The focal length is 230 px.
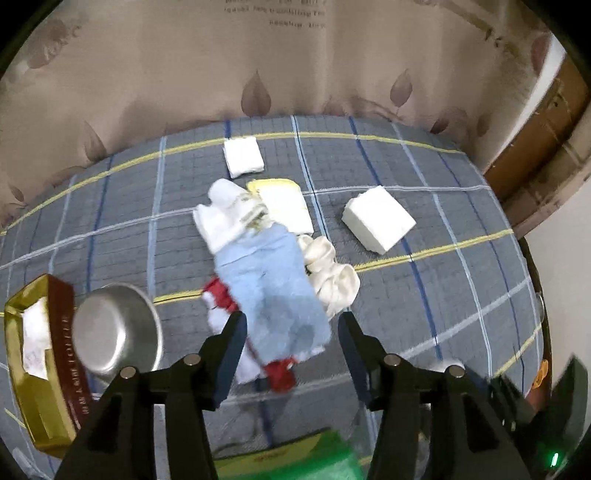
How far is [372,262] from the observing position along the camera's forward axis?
0.829ft

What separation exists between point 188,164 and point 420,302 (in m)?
0.36

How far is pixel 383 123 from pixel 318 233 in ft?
0.95

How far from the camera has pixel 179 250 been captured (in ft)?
0.77

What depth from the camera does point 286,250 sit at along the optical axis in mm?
180

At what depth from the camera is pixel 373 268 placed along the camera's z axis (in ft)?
0.82

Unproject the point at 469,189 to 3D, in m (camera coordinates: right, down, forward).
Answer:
(0.357, -0.130, 0.337)

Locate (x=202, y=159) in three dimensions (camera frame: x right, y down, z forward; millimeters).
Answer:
(-126, -134, 283)

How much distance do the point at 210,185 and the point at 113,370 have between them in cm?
24.5

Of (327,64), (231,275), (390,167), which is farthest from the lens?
(390,167)

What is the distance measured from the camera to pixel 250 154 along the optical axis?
27.9cm

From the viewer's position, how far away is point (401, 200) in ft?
0.98

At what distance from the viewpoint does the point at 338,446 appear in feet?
0.46

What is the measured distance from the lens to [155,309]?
0.677 feet

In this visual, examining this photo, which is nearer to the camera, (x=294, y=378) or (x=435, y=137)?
(x=294, y=378)

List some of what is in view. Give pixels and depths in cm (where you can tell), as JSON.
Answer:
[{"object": "cream cloth", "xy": [332, 273], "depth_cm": 21.5}, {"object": "upturned steel bowl", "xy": [115, 332], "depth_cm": 15.5}, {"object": "light blue fuzzy cloth", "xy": [273, 281], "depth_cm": 17.0}, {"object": "white foam block", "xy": [377, 222], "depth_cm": 24.4}, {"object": "gold tray", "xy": [44, 413]}]

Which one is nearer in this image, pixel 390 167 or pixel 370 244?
pixel 370 244

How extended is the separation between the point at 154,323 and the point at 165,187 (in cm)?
18.0
